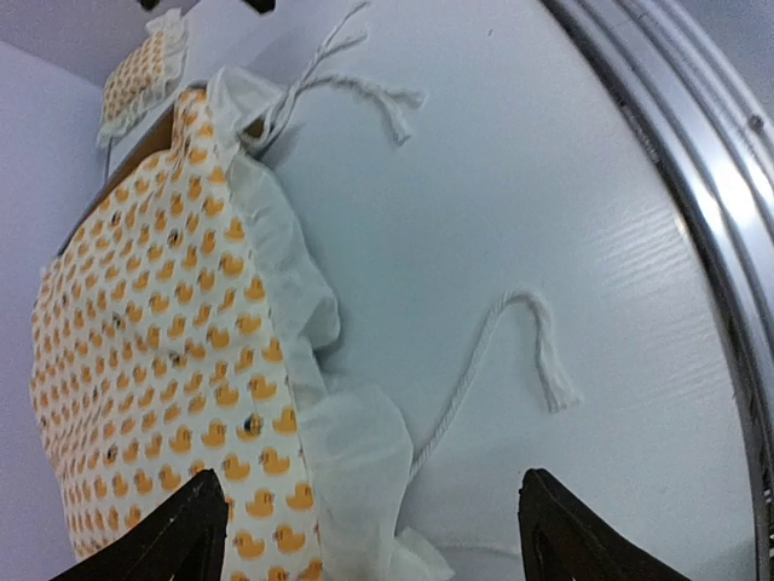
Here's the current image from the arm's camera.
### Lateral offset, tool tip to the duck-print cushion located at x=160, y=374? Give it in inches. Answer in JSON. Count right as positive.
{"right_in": -5.8}

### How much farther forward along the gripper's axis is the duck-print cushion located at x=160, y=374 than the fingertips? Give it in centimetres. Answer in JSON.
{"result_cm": 13.7}

